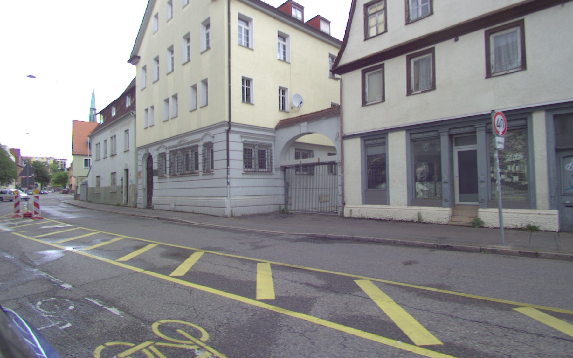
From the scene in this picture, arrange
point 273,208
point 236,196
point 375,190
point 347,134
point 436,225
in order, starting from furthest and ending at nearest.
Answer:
point 273,208 → point 236,196 → point 347,134 → point 375,190 → point 436,225

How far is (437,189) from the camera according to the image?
464 inches

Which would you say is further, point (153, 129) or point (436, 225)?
point (153, 129)

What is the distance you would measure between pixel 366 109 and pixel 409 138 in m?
2.31

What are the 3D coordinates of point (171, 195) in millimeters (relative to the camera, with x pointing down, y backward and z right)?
(1009, -19770, -7218)

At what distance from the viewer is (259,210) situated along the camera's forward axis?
1657 centimetres

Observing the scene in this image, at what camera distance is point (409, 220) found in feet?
39.5

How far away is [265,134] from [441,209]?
372 inches

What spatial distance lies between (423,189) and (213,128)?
10258mm

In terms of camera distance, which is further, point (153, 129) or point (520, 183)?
point (153, 129)

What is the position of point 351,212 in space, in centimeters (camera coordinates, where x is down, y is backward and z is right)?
(142, -1389, 282)

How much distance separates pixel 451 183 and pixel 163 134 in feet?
55.2

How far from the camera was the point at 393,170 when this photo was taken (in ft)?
41.6

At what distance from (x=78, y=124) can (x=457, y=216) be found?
60.1 metres

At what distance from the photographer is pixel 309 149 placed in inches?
774

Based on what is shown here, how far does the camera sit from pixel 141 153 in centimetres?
2350

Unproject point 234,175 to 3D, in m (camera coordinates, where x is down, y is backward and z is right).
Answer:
(-0.14, -15.70, -2.60)

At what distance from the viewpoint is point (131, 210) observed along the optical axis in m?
22.5

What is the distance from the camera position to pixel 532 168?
9760mm

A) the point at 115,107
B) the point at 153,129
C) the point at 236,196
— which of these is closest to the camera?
the point at 236,196

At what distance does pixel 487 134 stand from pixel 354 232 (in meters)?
5.39

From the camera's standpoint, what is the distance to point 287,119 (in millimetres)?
18067

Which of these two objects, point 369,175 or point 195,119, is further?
point 195,119
